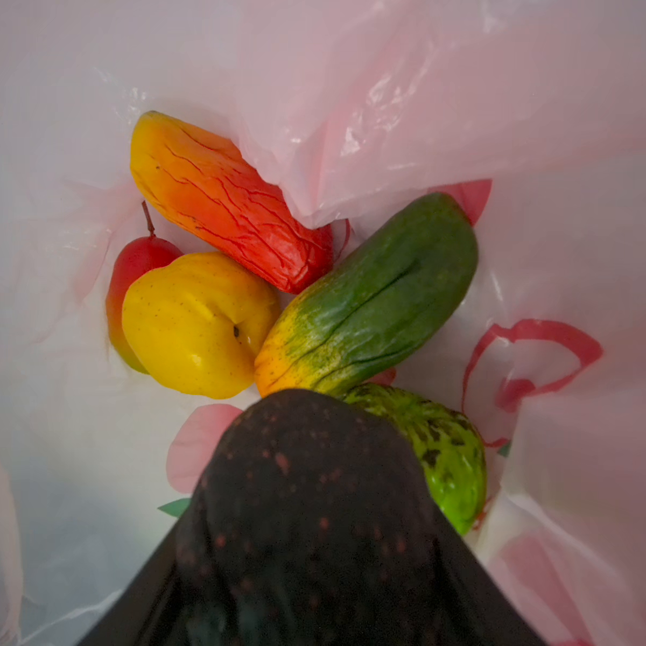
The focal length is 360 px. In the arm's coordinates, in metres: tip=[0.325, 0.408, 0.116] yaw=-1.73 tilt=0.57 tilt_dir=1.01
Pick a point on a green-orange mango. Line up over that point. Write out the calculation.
Green-orange mango: pixel (371, 301)
Spot straight below the gripper: (396, 403)
Error right in the picture ≈ -0.009 m
Error up in the picture ≈ 0.042 m
Picture right, in the arm's axes = (cos(yaw), sin(yaw)) = (cos(-1.73), sin(-1.73)) = (-0.159, -0.987)
Picture up, in the arm's axes = (-sin(yaw), cos(yaw)) = (0.987, -0.159)
Move = error right × picture right + error up × picture up = -0.009 × (-0.159, -0.987) + 0.042 × (0.987, -0.159) = (0.043, 0.002) m
Goal = tip + move = (0.325, 0.408) + (0.043, 0.002) = (0.368, 0.410) m
Length of the move = √(0.043² + 0.002²) = 0.043 m
Lined up already (within 0.02 m)? 0.043 ≥ 0.02, so no
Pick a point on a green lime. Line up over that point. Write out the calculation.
Green lime: pixel (443, 458)
Spot straight below the gripper: (396, 403)
Error right in the picture ≈ 0.021 m
Error up in the picture ≈ -0.014 m
Picture right, in the arm's axes = (cos(yaw), sin(yaw)) = (cos(-1.73), sin(-1.73)) = (-0.159, -0.987)
Picture up, in the arm's axes = (-sin(yaw), cos(yaw)) = (0.987, -0.159)
Move = error right × picture right + error up × picture up = 0.021 × (-0.159, -0.987) + (-0.014) × (0.987, -0.159) = (-0.017, -0.019) m
Goal = tip + move = (0.325, 0.408) + (-0.017, -0.019) = (0.308, 0.389) m
Length of the move = √((-0.017)² + (-0.019)²) = 0.025 m
Lined up already (within 0.02 m)? 0.025 ≥ 0.02, so no
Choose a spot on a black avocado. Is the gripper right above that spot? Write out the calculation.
Black avocado: pixel (309, 503)
Spot straight below the gripper: (396, 403)
Error right in the picture ≈ 0.011 m, after correcting for the viewing angle (in raw pixels, the point is left of the landing spot)
Error up in the picture ≈ 0.024 m, after correcting for the viewing angle (in raw pixels, the point is below the landing spot)
Picture right, in the arm's axes = (cos(yaw), sin(yaw)) = (cos(-1.73), sin(-1.73)) = (-0.159, -0.987)
Picture up, in the arm's axes = (-sin(yaw), cos(yaw)) = (0.987, -0.159)
Move = error right × picture right + error up × picture up = 0.011 × (-0.159, -0.987) + 0.024 × (0.987, -0.159) = (0.022, -0.015) m
Goal = tip + move = (0.325, 0.408) + (0.022, -0.015) = (0.347, 0.393) m
Length of the move = √(0.022² + (-0.015)²) = 0.027 m
Lined up (within 0.02 m)? 0.027 ≥ 0.02, so no
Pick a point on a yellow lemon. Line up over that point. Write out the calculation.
Yellow lemon: pixel (190, 324)
Spot straight below the gripper: (396, 403)
Error right in the picture ≈ -0.086 m
Error up in the picture ≈ 0.026 m
Picture right, in the arm's axes = (cos(yaw), sin(yaw)) = (cos(-1.73), sin(-1.73)) = (-0.159, -0.987)
Picture up, in the arm's axes = (-sin(yaw), cos(yaw)) = (0.987, -0.159)
Move = error right × picture right + error up × picture up = -0.086 × (-0.159, -0.987) + 0.026 × (0.987, -0.159) = (0.039, 0.081) m
Goal = tip + move = (0.325, 0.408) + (0.039, 0.081) = (0.364, 0.489) m
Length of the move = √(0.039² + 0.081²) = 0.090 m
Lined up already (within 0.02 m)? 0.090 ≥ 0.02, so no
